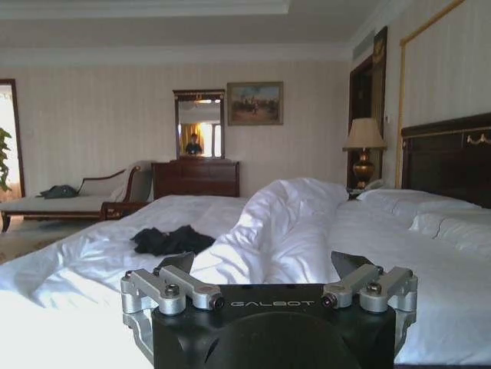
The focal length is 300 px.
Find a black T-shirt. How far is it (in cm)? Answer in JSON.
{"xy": [193, 149], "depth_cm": 433.4}
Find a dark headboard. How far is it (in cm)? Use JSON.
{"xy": [196, 176], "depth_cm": 393.0}
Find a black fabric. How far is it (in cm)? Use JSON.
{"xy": [185, 240], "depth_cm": 113.3}
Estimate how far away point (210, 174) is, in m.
3.93
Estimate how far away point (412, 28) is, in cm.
253.8
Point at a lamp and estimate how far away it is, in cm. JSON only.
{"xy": [364, 137], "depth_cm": 295.1}
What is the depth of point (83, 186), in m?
4.34
